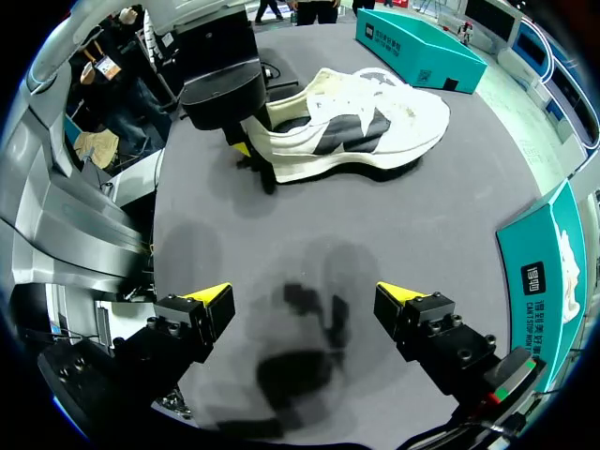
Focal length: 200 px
- Please tell me the depth of the spot at (323, 272) as seen from the camera.
- 0.251 m.
- 0.1 m: is the spot at (455, 226) farther than that from the camera? Reply YES or NO.
- YES.
- Depth reading at the spot at (197, 163)?
- 0.331 m.
